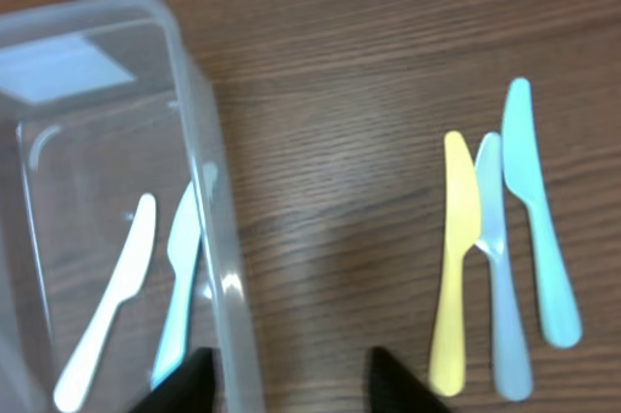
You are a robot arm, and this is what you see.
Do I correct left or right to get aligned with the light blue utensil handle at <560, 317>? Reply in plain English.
To grasp the light blue utensil handle at <560, 317>, the jaws have to slide right.
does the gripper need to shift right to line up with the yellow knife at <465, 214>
Yes
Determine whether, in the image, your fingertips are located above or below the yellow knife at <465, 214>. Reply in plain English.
The fingertips appear below the yellow knife at <465, 214> in the image.
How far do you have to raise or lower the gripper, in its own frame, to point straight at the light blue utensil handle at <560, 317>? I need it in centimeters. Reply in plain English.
The up/down move of the end effector in its own frame that lines it up with the light blue utensil handle at <560, 317> is 9.1 cm down.
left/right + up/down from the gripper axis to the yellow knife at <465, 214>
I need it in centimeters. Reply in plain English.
The alignment correction needed for the yellow knife at <465, 214> in the tool frame is 11.8 cm right and 3.5 cm down.
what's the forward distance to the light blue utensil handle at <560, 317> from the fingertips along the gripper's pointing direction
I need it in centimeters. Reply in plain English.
Measured along the approach axis, the fingertips are short of the light blue utensil handle at <560, 317> by 13.3 cm.
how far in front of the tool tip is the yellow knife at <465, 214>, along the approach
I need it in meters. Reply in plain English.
Ignoring sideways offset, the yellow knife at <465, 214> is ahead of the fingertips along the approach axis by 0.169 m.
